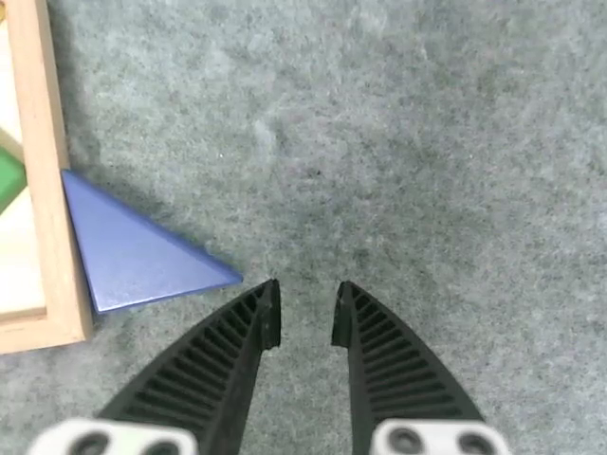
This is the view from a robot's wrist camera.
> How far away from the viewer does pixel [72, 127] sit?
0.149m
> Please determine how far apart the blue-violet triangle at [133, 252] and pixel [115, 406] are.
0.067m
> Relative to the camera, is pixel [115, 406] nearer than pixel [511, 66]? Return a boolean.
True
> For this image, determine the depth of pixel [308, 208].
0.153m
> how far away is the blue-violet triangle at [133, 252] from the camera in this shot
0.140m
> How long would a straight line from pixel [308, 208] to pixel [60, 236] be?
0.082m
